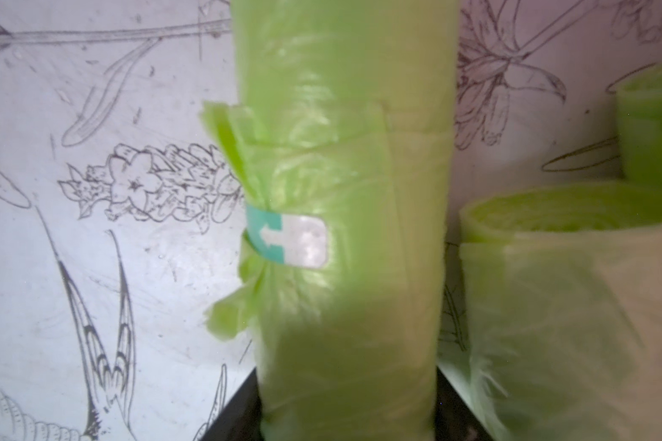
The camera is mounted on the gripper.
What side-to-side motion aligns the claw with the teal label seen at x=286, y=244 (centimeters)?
left: 1.2 cm

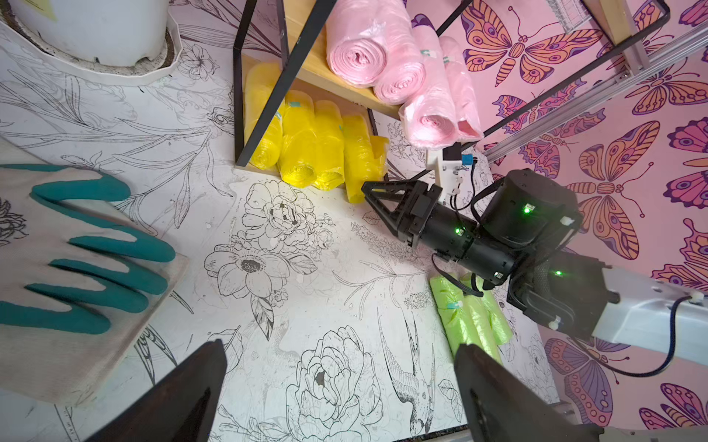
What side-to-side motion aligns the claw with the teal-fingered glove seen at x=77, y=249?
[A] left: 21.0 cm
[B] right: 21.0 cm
A

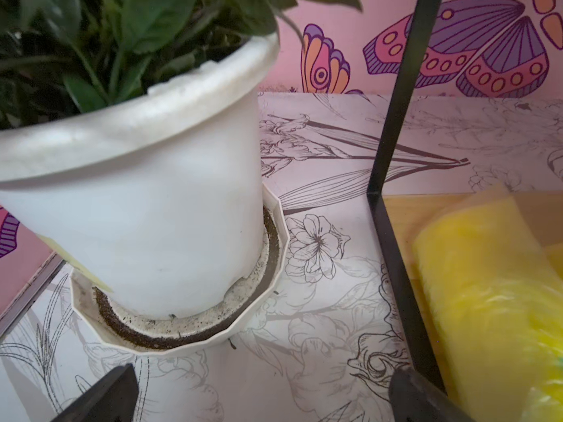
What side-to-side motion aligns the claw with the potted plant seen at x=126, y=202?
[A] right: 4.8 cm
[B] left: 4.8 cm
B

